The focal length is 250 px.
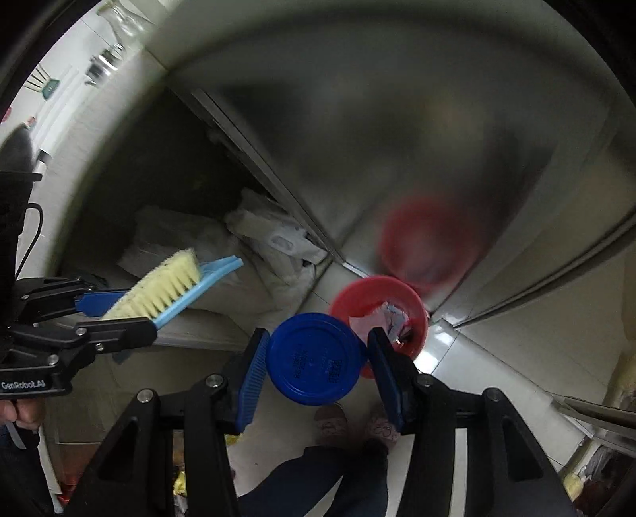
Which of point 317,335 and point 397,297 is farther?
point 397,297

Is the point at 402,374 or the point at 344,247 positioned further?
the point at 344,247

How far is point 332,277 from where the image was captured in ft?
2.407

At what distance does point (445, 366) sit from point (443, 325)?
4.61 inches

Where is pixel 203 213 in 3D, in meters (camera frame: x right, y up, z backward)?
(-0.251, 0.123, -0.470)

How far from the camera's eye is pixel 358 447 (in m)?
0.586

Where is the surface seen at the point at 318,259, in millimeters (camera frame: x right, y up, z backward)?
(-4, 29, -624)

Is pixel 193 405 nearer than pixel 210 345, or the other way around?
pixel 193 405

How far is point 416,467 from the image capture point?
42 millimetres

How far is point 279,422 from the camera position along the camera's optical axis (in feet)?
2.246

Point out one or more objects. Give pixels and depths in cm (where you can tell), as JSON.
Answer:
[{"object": "brushed-steel cabinet", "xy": [397, 119]}, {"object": "brush", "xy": [166, 290]}, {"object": "red bin", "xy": [379, 315], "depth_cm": 60.8}, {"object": "tiled floor", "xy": [472, 350], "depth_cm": 57.0}, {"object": "blue lid", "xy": [316, 358], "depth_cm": 10.2}]

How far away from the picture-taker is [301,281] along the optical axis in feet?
2.122

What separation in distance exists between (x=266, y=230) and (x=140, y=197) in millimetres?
282

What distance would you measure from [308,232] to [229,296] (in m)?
0.224

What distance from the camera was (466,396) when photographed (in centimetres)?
6.5

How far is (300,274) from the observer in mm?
643

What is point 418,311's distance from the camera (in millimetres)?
506

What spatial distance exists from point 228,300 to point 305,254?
0.707 feet
